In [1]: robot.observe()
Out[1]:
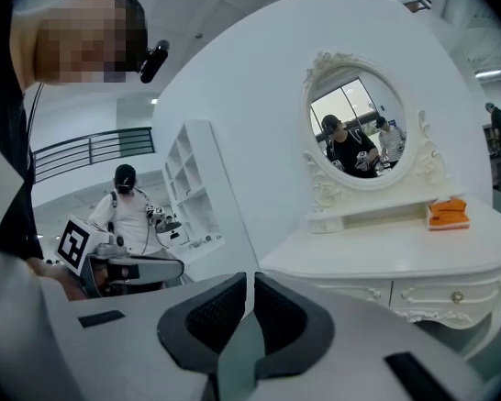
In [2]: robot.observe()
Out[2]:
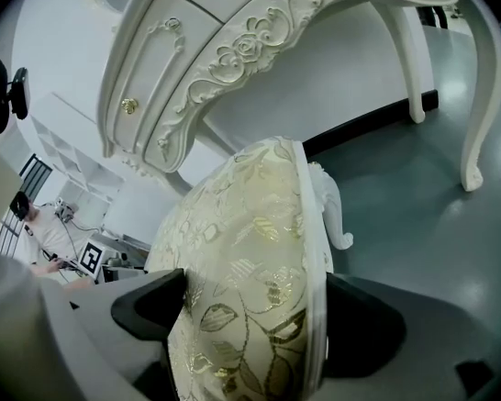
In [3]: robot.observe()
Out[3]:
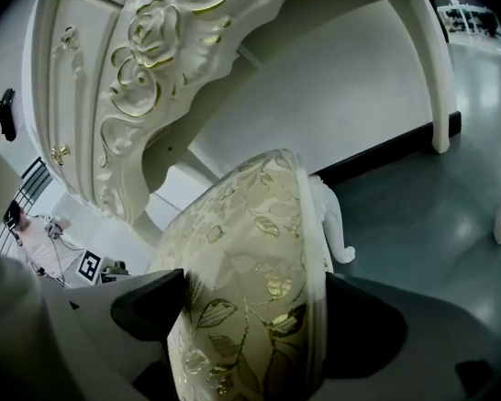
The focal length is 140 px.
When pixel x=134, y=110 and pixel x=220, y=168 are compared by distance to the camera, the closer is pixel x=134, y=110.
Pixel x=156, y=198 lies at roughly 36.9 inches from the camera.
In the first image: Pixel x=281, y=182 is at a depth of 34.8 inches.
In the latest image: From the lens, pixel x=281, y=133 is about 18.6 inches away.
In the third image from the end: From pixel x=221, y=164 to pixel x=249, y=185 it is 14.4 inches.
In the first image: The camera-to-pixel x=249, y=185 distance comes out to 42.8 inches.
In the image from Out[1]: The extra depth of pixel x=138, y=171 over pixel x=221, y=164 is 51.4 inches.
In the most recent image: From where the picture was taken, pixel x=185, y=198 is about 35.9 inches away.
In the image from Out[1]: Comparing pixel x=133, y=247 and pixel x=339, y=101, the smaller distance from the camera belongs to pixel x=339, y=101.
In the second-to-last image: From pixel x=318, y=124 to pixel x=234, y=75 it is 22.7 inches.
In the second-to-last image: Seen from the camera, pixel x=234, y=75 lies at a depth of 6.5 inches.
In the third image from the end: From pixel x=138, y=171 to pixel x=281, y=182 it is 126.1 inches.
